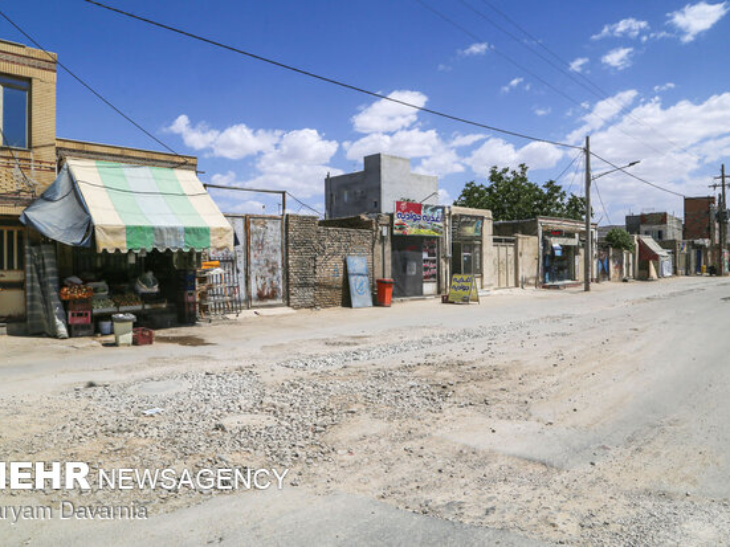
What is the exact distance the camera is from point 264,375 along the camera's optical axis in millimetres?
7829

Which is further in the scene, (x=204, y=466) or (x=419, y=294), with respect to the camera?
(x=419, y=294)

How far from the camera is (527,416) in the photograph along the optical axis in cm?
589

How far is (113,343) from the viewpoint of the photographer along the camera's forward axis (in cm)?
1127

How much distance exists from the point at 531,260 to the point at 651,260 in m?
24.5

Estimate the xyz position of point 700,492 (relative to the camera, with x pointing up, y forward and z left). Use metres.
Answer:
(-1.74, 4.04, -2.66)

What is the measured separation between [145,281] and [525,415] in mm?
11605

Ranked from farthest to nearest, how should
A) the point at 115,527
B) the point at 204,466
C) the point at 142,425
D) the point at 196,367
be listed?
the point at 196,367 → the point at 142,425 → the point at 204,466 → the point at 115,527

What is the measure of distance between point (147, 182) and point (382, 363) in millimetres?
9292

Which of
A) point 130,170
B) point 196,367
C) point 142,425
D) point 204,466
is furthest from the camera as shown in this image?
point 130,170

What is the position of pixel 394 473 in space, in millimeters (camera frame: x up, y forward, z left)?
(-1705, 4279, -248)

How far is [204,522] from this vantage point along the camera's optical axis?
11.2ft

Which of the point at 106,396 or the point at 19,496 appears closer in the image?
the point at 19,496

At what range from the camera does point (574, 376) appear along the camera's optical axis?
7.75 m

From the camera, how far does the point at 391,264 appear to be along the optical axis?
2212 cm

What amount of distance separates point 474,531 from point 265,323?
1231cm

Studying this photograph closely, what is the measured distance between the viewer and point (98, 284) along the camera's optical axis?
13.0 m

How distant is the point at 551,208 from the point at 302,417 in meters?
45.7

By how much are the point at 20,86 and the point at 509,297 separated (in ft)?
70.8

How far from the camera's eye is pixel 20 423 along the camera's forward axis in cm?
535

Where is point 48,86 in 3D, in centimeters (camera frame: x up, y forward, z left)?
(498, 1322, 845)

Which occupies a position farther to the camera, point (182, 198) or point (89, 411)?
point (182, 198)

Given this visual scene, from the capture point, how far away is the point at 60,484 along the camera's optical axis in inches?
156
